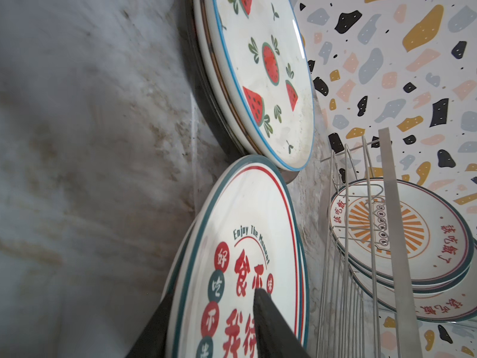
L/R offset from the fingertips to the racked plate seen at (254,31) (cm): right: 3.9
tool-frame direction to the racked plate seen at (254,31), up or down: up
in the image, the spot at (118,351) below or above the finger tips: below
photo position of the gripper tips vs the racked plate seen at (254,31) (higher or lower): lower
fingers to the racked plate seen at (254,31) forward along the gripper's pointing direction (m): 0.170
